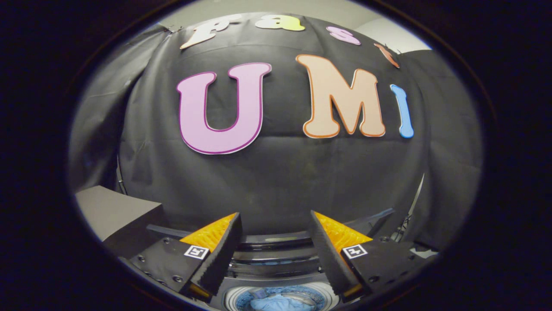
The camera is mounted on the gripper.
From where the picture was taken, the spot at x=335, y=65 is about 13 inches away.
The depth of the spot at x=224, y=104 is 14 inches.
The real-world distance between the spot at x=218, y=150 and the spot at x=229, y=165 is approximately 2 inches.
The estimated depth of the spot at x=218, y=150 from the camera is 15 inches.
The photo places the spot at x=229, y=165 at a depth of 15 inches.
